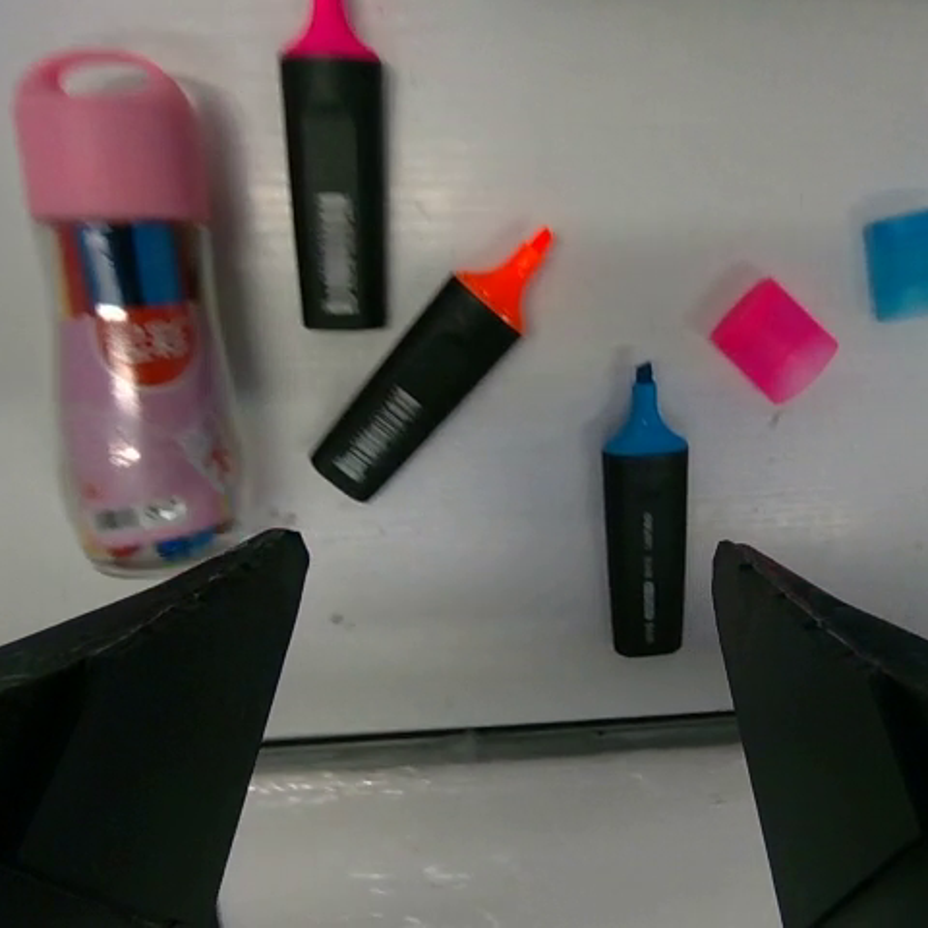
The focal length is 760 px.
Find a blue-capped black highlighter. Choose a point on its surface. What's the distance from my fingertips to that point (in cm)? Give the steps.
Where the fingertips would meet: pixel (502, 555), depth ≈ 14.9 cm
Blue-capped black highlighter: pixel (642, 455), depth ≈ 23.4 cm
Ahead = object depth - fingertip depth = 23.4 - 14.9 = 8.5 cm
Right of the fingertips ≈ 4.0 cm
Down from the fingertips ≈ -2.1 cm
Distance = sqrt(ahead^2 + right^2 + down^2) = sqrt(8.5^2 + 4.0^2 + (-2.1)^2) = 9.6 cm
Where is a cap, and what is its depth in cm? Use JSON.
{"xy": [115, 153], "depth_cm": 18.3}
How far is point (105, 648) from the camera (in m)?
0.087
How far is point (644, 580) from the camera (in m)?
0.247
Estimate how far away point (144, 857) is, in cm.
9.3
